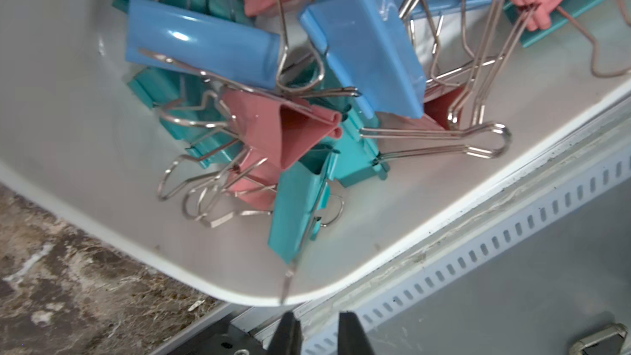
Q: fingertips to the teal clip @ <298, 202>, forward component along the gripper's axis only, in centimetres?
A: 4.6 cm
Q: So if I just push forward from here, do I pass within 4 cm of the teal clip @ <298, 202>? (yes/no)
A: yes
